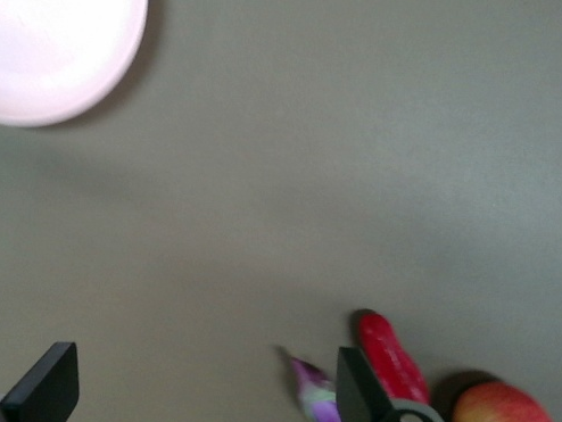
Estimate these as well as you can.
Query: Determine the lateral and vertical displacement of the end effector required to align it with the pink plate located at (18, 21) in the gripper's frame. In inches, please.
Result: left 6.2 inches and up 7.4 inches
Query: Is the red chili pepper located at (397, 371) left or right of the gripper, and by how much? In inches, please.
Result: right 5.9 inches
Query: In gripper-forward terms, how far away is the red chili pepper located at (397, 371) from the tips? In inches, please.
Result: about 8.1 inches
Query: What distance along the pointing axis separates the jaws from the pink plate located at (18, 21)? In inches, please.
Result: about 7.5 inches
